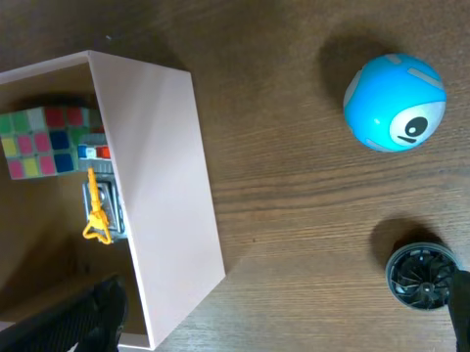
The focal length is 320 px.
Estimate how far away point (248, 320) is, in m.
0.299
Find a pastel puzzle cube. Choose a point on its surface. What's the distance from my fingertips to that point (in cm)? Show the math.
Where the fingertips would meet: pixel (278, 291), depth ~ 9.5 cm
Pastel puzzle cube: pixel (43, 131), depth ~ 25.4 cm
Ahead = object depth - fingertip depth = 25.4 - 9.5 = 15.9 cm
Right of the fingertips ~ -19.0 cm
Down from the fingertips ~ -7.0 cm
Total distance = sqrt(ahead**2 + right**2 + down**2) = sqrt(15.9**2 + (-19.0)**2 + (-7.0)**2) = 25.7 cm
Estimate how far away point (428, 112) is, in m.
0.175
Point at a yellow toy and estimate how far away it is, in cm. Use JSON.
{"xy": [98, 219], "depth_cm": 22.6}
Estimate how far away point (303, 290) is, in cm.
27.7
